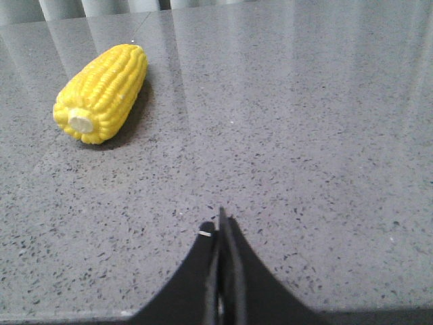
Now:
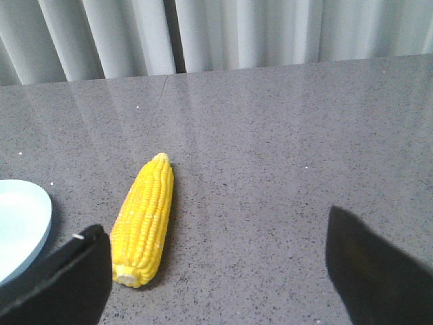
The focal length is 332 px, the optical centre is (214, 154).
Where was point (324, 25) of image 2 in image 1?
out of view
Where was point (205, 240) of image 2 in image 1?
[180, 112]
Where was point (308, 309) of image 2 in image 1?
[298, 153]
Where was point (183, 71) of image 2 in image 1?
[168, 8]
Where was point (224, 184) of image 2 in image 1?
[206, 74]
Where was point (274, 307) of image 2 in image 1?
[257, 154]
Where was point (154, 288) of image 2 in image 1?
[117, 147]
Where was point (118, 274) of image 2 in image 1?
[70, 117]
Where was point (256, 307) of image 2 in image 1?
[236, 155]
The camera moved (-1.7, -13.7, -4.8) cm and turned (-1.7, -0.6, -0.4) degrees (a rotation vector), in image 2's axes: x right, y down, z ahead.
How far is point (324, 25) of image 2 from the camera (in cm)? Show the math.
In image 1: out of view, so can't triangulate
Depth ≈ 67.2 cm
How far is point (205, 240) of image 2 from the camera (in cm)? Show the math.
In image 1: (180, 112)
Lens distortion: small
With the camera's turn undone = (180, 112) rotated by (1.7, 0.6, 0.4) degrees = (184, 102)
Disparity in y = 102 - 240 = -138 px
Pixels from centre = 102 - 154 = -52 px
Depth = (focal length · move down - pixels from centre · move ahead) / disparity = (332 · (-13.7) - (-52) · (-4.8)) / (-138) = (-4548.4 - 249.6) / (-138) = -4798 / (-138) = 34.8 cm
